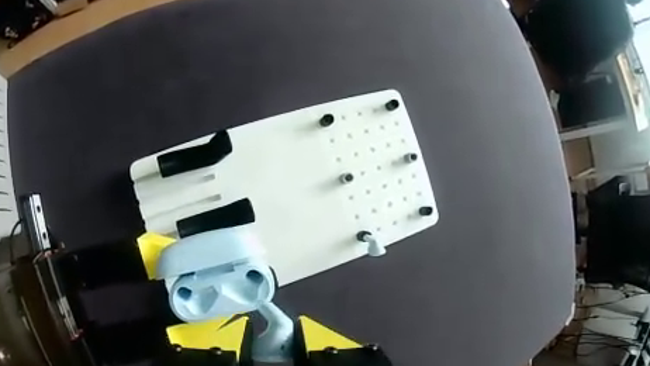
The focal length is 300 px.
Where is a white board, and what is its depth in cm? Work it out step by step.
Location: (289, 161)
Opposite edges: (262, 120), (311, 274)
Span in pixels = sqrt((311 - 262)^2 + (274 - 120)^2) = 162 px
Real span: about 15.8 cm
Depth = focal length * real span / span in pixels = 300 * 15.8 / 162 = 29.3 cm
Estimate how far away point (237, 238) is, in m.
0.119
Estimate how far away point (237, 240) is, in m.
0.118
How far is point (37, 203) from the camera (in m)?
0.121
